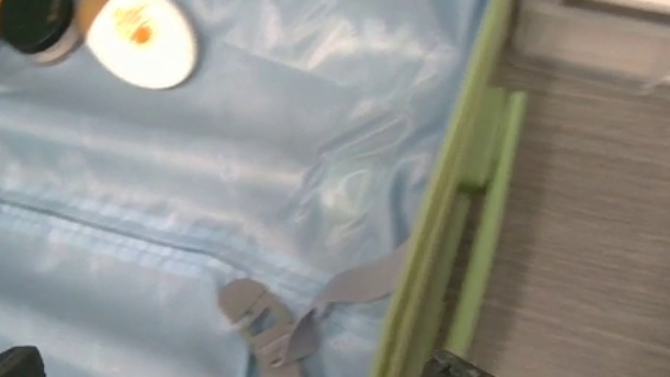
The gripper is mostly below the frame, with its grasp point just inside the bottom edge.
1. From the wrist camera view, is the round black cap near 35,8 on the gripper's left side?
yes
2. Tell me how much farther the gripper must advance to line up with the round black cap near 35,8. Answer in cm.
about 36.2 cm
